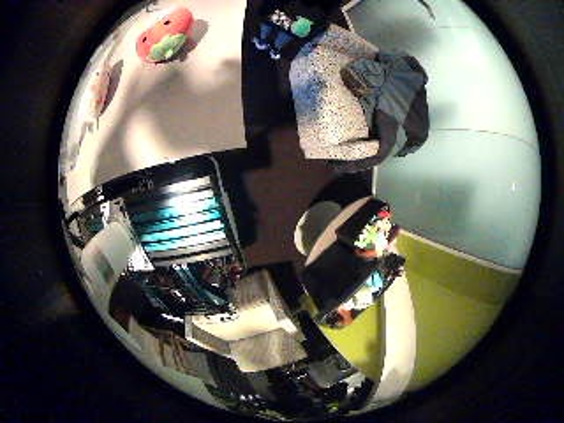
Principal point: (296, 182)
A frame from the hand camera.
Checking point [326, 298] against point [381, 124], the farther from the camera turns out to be point [381, 124].
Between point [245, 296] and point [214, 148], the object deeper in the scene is point [245, 296].
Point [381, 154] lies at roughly 0.68 m from the camera.
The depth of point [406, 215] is 1.49 m.
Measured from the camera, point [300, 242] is 1.25 m away.
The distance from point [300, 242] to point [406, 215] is 1.52 m.
